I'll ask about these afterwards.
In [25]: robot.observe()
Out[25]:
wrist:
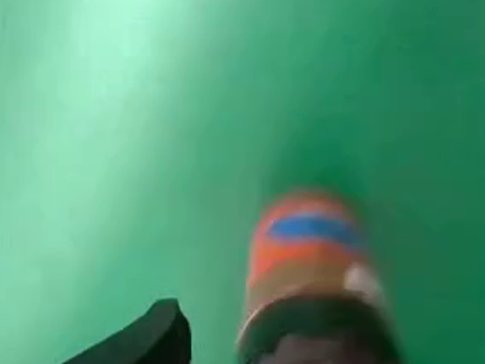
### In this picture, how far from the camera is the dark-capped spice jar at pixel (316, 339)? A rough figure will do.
The dark-capped spice jar at pixel (316, 339) is at a depth of 13 centimeters.

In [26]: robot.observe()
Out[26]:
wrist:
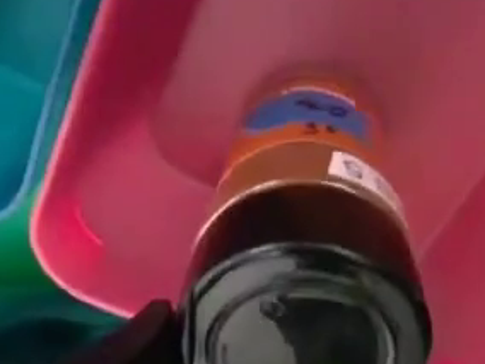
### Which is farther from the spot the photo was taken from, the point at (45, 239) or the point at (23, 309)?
Of the pair the point at (45, 239) and the point at (23, 309), the one farther out is the point at (23, 309).

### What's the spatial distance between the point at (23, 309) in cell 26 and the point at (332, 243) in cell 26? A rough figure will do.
From the point at (23, 309) in cell 26 to the point at (332, 243) in cell 26 it is 15 centimeters.

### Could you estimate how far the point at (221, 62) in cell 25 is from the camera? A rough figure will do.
In camera coordinates, the point at (221, 62) in cell 25 has a depth of 21 centimeters.

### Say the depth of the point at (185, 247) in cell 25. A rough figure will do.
The z-distance from the camera to the point at (185, 247) in cell 25 is 24 centimeters.

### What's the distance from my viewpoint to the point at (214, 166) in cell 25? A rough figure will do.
The point at (214, 166) in cell 25 lies at roughly 22 centimeters from the camera.

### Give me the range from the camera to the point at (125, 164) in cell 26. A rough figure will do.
From where the picture was taken, the point at (125, 164) in cell 26 is about 18 centimeters away.

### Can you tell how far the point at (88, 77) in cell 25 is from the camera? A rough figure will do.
Seen from the camera, the point at (88, 77) in cell 25 lies at a depth of 21 centimeters.

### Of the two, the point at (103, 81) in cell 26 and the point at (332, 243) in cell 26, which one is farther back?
Of the point at (103, 81) in cell 26 and the point at (332, 243) in cell 26, the one farther from the camera is the point at (103, 81) in cell 26.

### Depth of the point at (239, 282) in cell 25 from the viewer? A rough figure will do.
Looking through the camera, the point at (239, 282) in cell 25 is about 24 centimeters away.

